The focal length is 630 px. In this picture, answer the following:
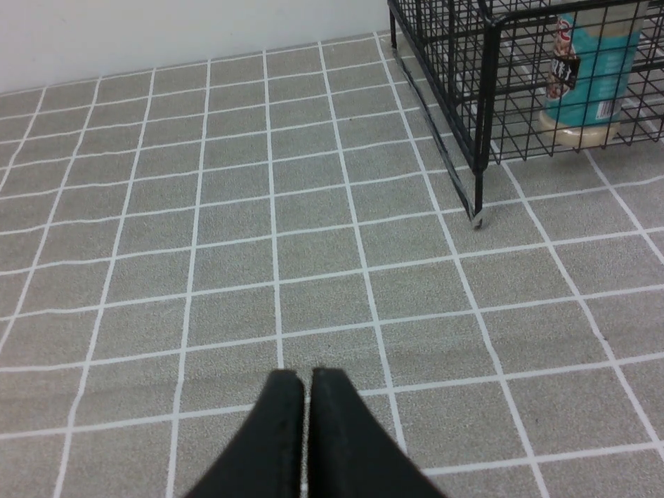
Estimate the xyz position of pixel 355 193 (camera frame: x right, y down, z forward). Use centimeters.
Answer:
(1.4, -3.5, 39.6)

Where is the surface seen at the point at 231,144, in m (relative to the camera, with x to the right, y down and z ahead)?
(-0.072, -0.075, 0.451)

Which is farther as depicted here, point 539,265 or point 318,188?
point 318,188

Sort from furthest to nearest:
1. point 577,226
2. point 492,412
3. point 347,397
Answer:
point 577,226 → point 492,412 → point 347,397

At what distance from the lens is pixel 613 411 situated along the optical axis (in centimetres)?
26.8

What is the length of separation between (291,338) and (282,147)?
0.18 meters

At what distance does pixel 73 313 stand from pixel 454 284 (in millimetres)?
203

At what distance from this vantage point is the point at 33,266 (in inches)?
14.46

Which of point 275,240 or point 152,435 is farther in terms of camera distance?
point 275,240

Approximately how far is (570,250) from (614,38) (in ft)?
0.35

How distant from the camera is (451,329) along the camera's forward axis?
30.7cm

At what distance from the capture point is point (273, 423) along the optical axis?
3.61 inches

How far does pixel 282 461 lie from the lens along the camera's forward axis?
82 mm

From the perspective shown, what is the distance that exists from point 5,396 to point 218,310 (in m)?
0.11

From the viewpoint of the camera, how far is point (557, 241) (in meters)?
0.35

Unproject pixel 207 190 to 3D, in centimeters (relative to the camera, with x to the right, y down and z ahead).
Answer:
(-8.1, -3.8, 41.1)

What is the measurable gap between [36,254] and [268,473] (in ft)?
1.13

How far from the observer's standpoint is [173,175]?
1.407 feet

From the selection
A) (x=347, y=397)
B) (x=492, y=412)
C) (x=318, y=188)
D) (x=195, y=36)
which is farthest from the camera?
(x=195, y=36)

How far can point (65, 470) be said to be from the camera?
0.26 m

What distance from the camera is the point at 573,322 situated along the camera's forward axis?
305 millimetres

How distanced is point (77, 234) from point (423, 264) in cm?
21.2

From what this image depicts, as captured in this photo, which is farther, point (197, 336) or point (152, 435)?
point (197, 336)
